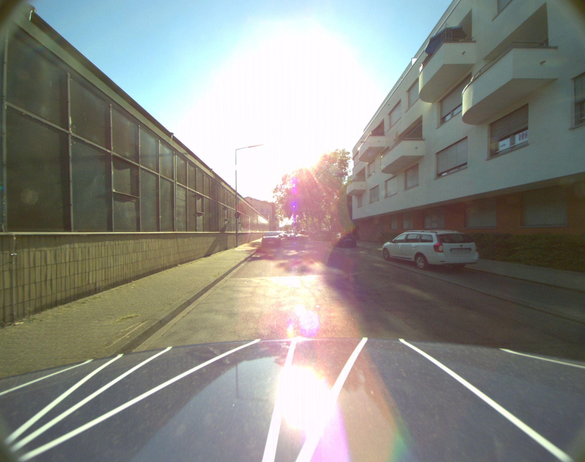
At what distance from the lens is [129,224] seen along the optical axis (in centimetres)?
580

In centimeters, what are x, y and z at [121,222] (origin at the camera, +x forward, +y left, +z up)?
(541, 441, 21)

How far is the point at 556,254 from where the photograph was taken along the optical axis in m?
7.78

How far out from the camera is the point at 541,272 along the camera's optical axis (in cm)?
646

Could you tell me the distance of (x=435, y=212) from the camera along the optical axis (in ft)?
48.1

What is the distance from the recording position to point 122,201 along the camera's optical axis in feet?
17.9

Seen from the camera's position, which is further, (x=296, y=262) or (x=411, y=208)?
(x=411, y=208)

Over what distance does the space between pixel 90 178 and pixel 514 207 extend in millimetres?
15191

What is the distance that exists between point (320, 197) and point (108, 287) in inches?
1613

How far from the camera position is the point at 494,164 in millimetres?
8715

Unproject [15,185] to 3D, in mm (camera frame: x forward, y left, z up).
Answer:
(3321, 4337, 710)

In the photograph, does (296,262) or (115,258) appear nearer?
(115,258)

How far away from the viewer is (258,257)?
13.7 meters

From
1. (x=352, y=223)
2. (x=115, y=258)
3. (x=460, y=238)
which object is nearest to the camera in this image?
(x=115, y=258)

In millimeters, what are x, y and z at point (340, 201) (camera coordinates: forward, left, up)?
(34937, -8046, 4901)

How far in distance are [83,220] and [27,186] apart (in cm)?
109

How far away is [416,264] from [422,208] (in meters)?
9.05

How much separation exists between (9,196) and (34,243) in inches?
30.2

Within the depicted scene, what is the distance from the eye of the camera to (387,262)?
996 cm

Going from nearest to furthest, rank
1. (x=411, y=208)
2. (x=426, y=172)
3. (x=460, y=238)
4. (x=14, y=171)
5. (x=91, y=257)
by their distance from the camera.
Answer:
(x=14, y=171), (x=91, y=257), (x=460, y=238), (x=426, y=172), (x=411, y=208)

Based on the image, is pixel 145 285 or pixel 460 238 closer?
pixel 145 285

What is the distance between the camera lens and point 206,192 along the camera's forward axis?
1158 cm

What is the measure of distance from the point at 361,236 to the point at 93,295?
1175 inches
